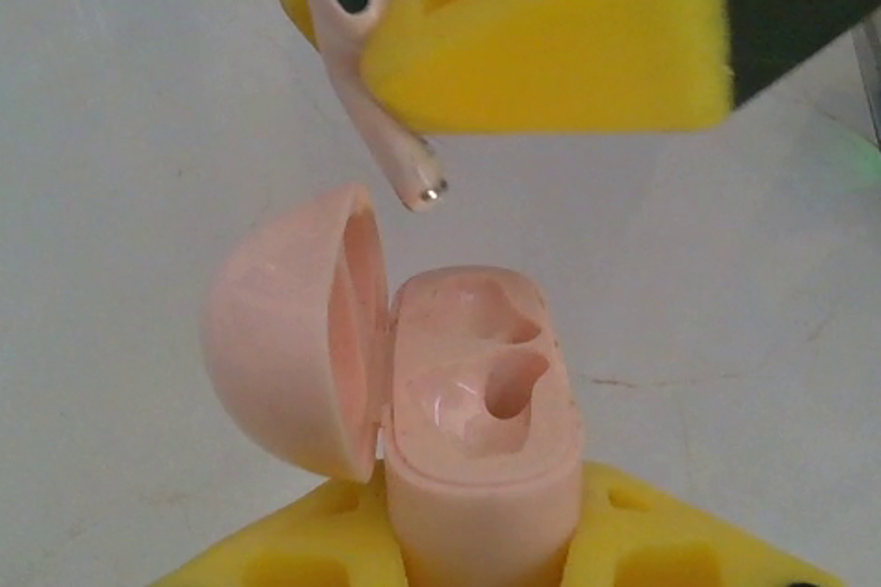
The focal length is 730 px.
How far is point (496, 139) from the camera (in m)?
0.349
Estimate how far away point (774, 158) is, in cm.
36.4
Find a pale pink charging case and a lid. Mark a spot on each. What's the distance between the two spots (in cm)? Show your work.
Pale pink charging case: pixel (321, 367), depth ≈ 6.4 cm
Lid: pixel (297, 306), depth ≈ 6.7 cm
Offset in the image plane ≈ 0.6 cm
Depth offset = 6.7 - 6.4 = 0.3 cm
Distance = √(offset in the image plane² + depth offset²) = √(0.6² + 0.3²) = 0.7 cm
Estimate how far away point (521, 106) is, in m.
0.078
